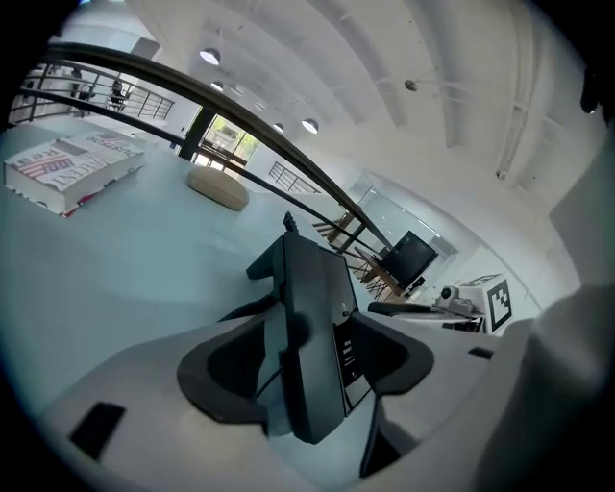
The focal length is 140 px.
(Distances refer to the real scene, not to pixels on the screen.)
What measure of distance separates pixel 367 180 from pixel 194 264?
18.334ft

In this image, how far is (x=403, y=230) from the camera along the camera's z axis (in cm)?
420.9

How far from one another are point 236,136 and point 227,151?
80.6 cm

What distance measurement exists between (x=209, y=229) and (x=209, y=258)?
7.4 cm

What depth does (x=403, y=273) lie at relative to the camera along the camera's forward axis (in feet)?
4.219

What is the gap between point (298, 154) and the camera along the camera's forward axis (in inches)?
25.65

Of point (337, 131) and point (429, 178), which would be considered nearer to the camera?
point (429, 178)

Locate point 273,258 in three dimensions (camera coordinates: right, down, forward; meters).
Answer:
(-0.038, 0.014, 0.151)

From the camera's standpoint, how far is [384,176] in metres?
3.079

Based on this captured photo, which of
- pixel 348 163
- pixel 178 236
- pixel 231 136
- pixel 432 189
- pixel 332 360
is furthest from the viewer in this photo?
pixel 231 136

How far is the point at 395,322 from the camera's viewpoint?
0.065m

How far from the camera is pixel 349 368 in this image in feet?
0.394

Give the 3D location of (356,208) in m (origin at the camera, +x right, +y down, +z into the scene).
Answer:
(0.380, -0.296, 1.126)

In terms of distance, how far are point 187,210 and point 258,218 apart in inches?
7.59

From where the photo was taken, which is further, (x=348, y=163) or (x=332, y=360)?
(x=348, y=163)

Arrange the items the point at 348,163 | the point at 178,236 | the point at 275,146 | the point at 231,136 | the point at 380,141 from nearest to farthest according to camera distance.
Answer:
the point at 178,236, the point at 275,146, the point at 380,141, the point at 348,163, the point at 231,136

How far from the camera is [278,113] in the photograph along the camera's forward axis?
4.710 metres

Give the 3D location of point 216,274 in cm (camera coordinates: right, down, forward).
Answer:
(-12.3, 4.0, 17.3)

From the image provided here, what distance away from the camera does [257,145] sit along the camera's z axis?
237.47 inches

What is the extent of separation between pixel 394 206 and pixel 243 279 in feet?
17.859

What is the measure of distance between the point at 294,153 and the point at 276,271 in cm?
69.0

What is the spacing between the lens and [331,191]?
35.75 inches

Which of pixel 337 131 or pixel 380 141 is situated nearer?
pixel 380 141
